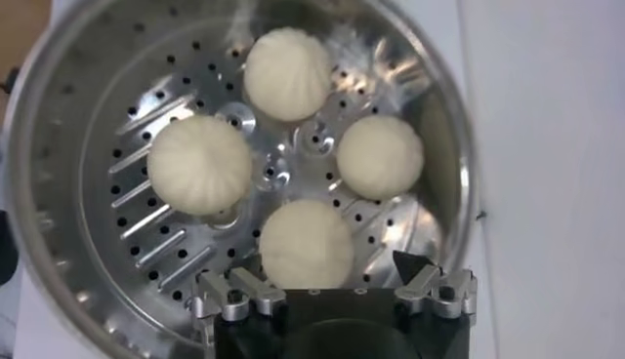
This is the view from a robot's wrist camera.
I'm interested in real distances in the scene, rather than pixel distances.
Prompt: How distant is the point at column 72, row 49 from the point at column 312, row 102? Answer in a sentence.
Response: Measured in 3D, the distance from the point at column 312, row 102 to the point at column 72, row 49 is 16.0 cm.

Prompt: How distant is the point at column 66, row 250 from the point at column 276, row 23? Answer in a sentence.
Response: The 3D distance between the point at column 276, row 23 and the point at column 66, row 250 comes to 23.7 cm.

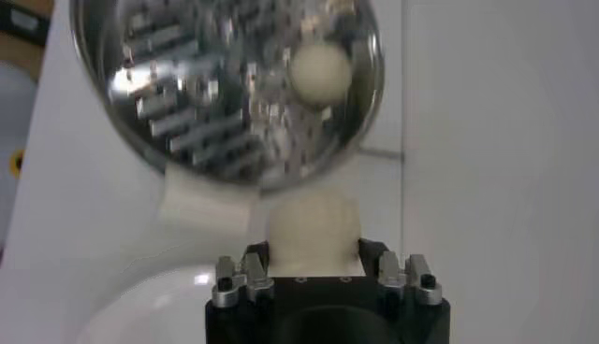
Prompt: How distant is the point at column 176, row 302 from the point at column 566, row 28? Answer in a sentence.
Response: Measured in 3D, the distance from the point at column 566, row 28 to the point at column 176, row 302 is 62.3 cm.

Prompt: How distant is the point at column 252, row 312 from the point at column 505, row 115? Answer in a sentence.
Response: The 3D distance between the point at column 505, row 115 and the point at column 252, row 312 comes to 45.8 cm.

